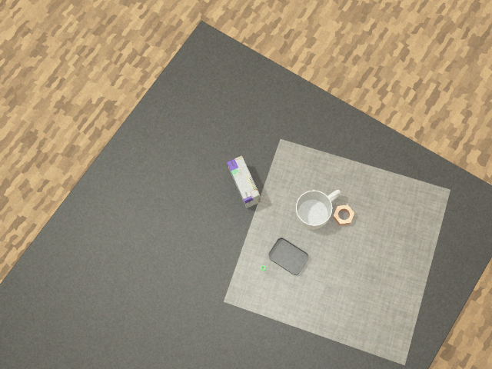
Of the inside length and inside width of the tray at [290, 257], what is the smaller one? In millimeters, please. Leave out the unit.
50
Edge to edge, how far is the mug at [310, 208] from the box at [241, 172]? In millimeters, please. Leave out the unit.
78
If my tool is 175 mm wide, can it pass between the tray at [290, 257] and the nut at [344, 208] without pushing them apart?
No.
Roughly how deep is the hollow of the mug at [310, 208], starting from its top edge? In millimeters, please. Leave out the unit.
57
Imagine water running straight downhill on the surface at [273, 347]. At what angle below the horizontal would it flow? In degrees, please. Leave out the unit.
0
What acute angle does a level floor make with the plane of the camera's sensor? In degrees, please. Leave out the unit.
17
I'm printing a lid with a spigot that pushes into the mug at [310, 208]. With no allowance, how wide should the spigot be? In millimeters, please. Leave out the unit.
71
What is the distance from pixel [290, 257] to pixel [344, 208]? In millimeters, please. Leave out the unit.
155
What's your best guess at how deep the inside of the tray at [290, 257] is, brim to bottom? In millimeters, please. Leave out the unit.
12
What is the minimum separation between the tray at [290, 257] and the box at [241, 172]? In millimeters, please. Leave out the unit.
90
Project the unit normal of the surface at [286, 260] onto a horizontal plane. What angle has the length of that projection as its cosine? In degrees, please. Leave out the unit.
90
